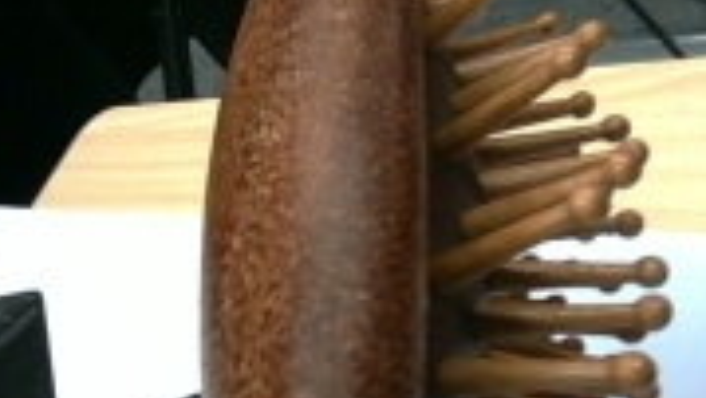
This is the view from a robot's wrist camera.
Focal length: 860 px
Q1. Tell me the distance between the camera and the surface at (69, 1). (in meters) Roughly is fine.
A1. 1.52

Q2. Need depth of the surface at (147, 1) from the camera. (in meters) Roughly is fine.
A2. 1.59

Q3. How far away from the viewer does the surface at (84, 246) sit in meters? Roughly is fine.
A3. 0.47

